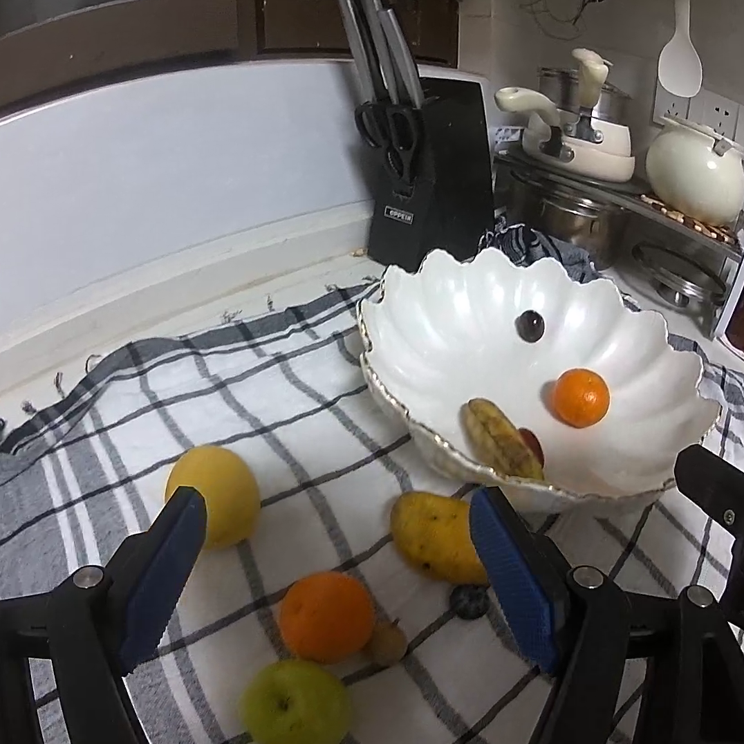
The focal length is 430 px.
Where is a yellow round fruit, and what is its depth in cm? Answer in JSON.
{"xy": [222, 492], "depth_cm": 21.2}
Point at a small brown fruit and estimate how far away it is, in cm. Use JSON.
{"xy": [388, 641], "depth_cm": 17.5}
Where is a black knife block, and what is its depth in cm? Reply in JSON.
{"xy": [429, 181], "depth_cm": 41.3}
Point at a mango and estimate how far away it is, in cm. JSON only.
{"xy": [433, 537], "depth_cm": 20.6}
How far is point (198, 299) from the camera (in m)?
0.44
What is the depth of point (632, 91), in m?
0.45
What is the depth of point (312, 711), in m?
0.13
